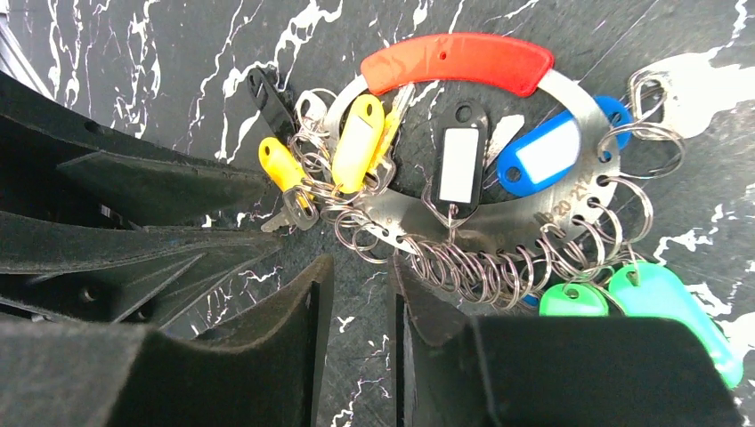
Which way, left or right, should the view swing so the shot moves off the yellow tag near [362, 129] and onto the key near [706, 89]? right
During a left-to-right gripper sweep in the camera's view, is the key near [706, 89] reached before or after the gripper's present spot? after
